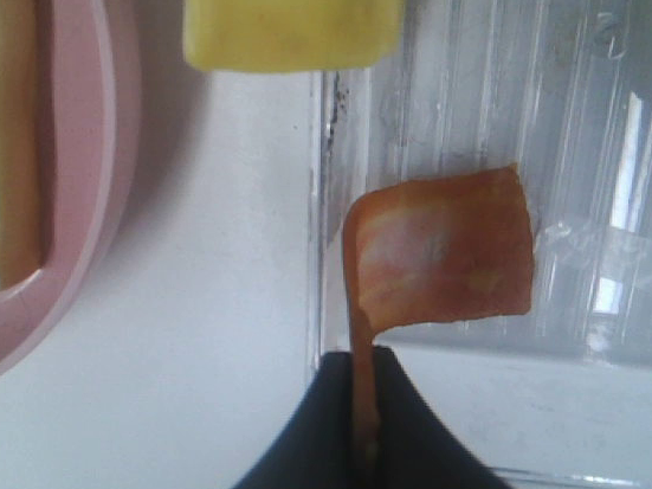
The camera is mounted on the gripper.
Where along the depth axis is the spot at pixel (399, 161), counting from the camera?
about 16.4 centimeters
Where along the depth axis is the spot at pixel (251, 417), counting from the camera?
about 20.1 centimeters
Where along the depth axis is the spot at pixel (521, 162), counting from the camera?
about 15.9 centimeters
